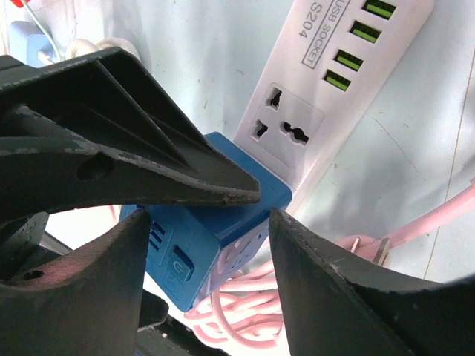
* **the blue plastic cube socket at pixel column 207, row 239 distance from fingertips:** 22 millimeters
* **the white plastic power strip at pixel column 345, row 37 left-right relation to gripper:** right
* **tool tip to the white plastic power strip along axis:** 54 millimeters
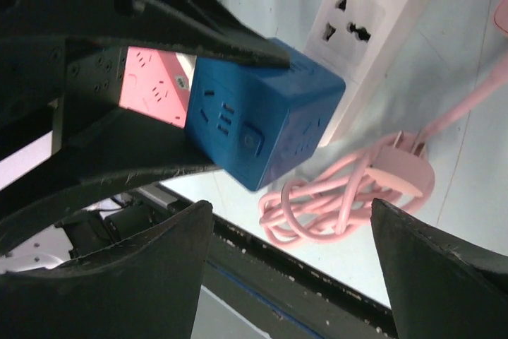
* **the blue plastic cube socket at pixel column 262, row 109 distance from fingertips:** 48 millimeters
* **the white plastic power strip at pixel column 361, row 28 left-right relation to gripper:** right
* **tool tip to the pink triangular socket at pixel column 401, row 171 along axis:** 22 millimeters
